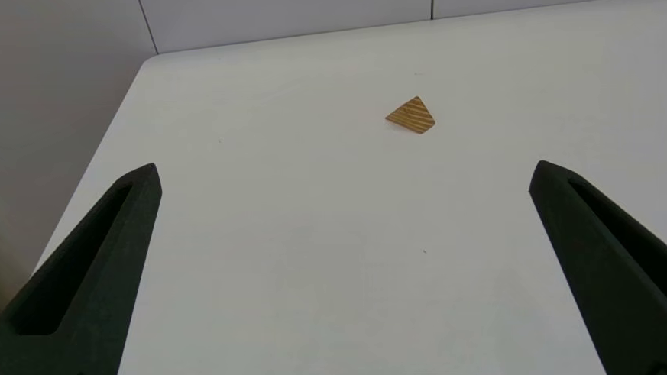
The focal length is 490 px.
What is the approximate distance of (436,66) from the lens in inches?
23.87

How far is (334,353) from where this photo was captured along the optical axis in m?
0.32

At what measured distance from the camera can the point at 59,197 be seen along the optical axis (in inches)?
35.21

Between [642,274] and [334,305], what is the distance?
0.902ft

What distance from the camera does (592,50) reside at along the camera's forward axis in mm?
599

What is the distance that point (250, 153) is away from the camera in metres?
0.50

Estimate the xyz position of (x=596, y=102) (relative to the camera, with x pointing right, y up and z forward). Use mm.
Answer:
(268, 87, 513)

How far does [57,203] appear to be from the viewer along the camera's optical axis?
903 millimetres

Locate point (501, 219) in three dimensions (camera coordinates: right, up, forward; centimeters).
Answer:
(13.3, -2.6, 39.7)

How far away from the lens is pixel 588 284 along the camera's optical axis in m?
0.10

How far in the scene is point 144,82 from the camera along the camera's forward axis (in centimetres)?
65.1

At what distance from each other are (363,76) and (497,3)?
0.25 meters

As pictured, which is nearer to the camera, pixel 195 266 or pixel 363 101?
pixel 195 266

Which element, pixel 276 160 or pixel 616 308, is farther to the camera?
pixel 276 160

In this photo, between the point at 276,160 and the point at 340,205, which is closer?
the point at 340,205

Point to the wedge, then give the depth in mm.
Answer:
(411, 115), 522 mm

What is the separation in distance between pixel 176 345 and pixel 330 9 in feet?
1.71

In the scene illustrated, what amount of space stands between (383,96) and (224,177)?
207 millimetres
